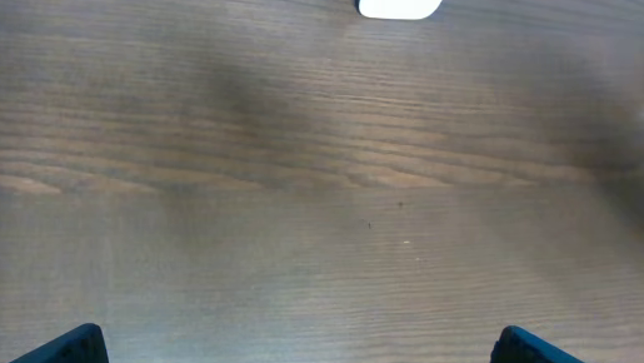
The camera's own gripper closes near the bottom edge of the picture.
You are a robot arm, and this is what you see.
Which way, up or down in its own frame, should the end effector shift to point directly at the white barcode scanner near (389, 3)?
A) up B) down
A
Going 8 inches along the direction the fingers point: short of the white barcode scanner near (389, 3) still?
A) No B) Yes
B
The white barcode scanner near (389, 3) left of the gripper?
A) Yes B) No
B
